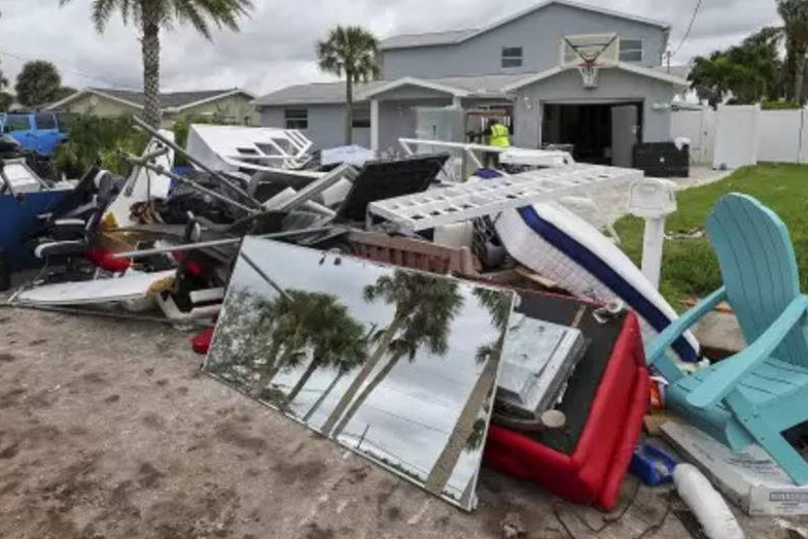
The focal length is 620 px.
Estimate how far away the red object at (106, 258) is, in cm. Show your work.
Edge pixels: (86, 253), (128, 268)
Actual size ≈ 36.3 cm
Size in the image = √((128 − 86)² + (268 − 253)²) = 45 px
Distance = focal length × actual size ÷ size in the image = 620 × 36.3 ÷ 45 = 500.1 cm
